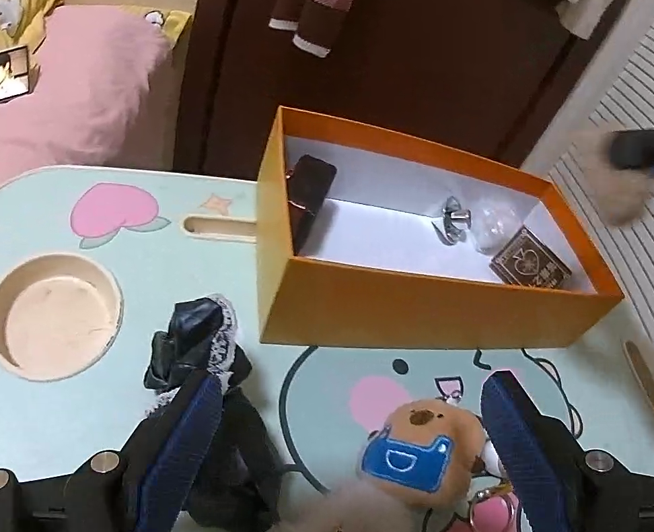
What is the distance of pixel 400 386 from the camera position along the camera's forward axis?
21.8cm

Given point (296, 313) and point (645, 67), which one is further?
point (645, 67)

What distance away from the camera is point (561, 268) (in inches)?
11.02

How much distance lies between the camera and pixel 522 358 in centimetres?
26.1

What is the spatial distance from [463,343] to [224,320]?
6.20 inches

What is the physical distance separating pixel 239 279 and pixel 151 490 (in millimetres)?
173

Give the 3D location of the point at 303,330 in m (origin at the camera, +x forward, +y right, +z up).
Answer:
(0.208, -0.012, -0.033)

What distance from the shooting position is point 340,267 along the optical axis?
0.171m

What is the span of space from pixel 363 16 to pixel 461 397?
712 mm

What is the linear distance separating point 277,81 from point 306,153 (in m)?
0.602

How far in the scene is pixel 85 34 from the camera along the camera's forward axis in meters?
0.510

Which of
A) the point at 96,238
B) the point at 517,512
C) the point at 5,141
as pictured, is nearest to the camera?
the point at 517,512

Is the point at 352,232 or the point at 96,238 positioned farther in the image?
the point at 352,232

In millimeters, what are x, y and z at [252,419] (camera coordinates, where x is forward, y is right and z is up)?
(148, -29, -58)

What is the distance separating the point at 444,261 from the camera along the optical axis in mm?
299

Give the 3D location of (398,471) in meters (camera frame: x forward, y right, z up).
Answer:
(0.152, 0.028, -0.084)

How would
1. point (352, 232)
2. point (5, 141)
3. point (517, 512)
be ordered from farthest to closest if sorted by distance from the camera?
point (5, 141), point (352, 232), point (517, 512)

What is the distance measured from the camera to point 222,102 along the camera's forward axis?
815mm

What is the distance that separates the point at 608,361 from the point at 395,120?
0.703 metres

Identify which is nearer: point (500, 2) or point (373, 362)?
point (373, 362)

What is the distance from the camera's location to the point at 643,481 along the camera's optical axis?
0.187ft

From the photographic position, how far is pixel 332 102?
0.823 meters
